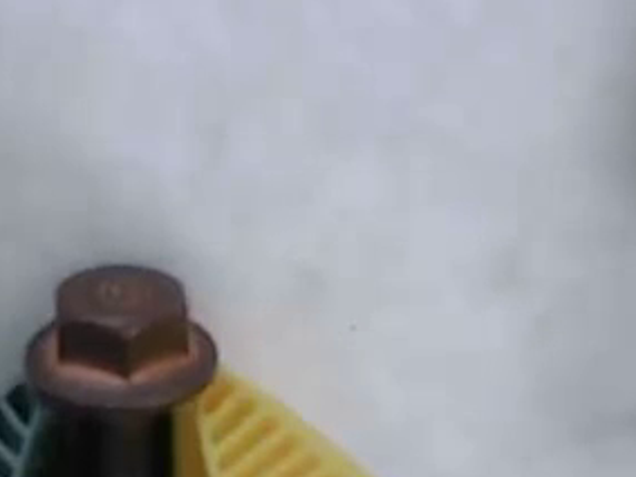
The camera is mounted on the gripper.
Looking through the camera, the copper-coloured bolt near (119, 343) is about 10.6 centimeters away.
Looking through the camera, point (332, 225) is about 12.6 centimeters away.
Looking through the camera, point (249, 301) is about 12.7 centimeters away.
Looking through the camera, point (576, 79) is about 12.5 centimeters away.
